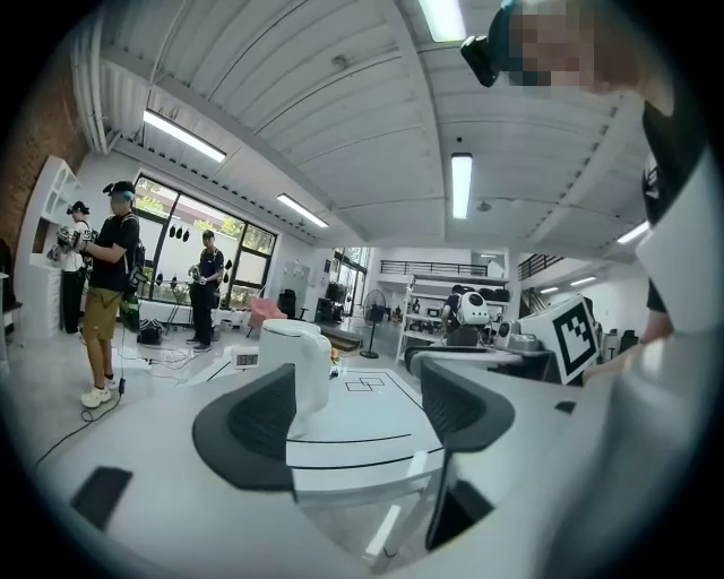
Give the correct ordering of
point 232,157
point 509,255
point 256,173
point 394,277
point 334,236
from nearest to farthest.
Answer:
point 232,157 < point 256,173 < point 509,255 < point 334,236 < point 394,277

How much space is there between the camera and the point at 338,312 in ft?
17.740

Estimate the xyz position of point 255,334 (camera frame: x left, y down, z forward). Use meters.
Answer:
(2.277, 1.077, 3.278)

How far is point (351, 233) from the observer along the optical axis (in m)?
4.450

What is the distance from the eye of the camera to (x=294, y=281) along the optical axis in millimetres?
4242

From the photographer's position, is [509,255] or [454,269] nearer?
[509,255]

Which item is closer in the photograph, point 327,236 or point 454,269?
point 327,236

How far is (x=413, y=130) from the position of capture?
4.362ft

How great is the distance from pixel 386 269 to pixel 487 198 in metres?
4.314

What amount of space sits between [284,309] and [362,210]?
2.795 metres

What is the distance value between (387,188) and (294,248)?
322.3 cm

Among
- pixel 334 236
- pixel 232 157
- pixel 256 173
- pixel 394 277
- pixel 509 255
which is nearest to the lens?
pixel 232 157

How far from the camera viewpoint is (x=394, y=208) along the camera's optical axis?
2.905 m

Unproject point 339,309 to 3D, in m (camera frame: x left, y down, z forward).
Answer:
(0.654, 0.794, 5.402)

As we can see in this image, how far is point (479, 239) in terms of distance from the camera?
3185mm

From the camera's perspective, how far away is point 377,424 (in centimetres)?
39.3

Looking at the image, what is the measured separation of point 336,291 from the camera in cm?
528.7

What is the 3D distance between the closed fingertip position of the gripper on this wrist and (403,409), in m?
0.521

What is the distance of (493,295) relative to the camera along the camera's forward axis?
2.620 meters

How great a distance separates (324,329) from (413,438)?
3.967m

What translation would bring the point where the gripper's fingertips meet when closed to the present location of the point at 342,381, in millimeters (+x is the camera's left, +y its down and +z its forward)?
(80, 336, 516)

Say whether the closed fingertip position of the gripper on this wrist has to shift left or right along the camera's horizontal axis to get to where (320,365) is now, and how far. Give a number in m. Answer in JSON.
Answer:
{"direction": "left", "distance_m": 0.078}

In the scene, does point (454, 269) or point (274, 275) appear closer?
point (274, 275)

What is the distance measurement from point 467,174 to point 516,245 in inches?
103.69

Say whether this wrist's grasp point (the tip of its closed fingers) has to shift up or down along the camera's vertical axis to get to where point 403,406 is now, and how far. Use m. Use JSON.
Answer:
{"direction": "down", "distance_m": 0.355}

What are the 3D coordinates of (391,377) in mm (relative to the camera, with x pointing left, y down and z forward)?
(-147, 431, 728)

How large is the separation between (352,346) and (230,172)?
4.113 m
